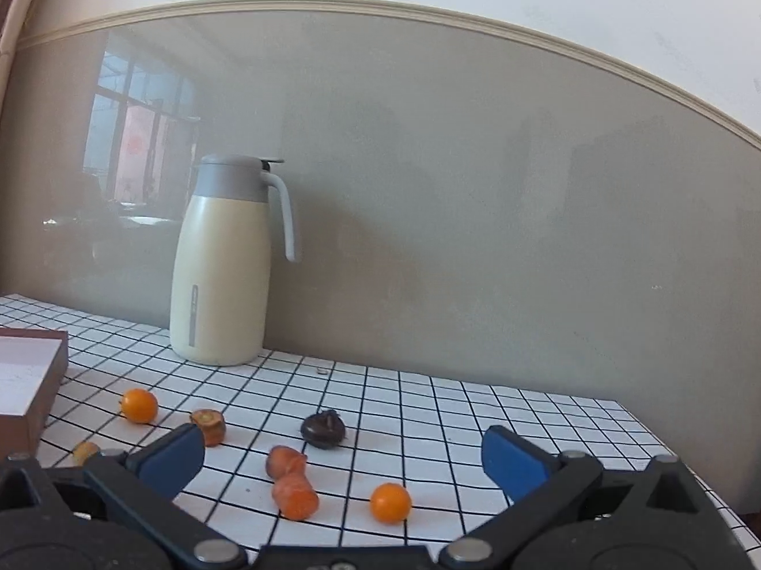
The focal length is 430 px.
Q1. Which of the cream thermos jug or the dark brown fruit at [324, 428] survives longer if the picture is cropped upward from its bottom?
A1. the cream thermos jug

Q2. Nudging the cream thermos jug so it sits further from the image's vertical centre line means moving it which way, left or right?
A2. left

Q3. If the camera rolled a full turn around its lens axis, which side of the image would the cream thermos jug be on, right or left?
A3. left

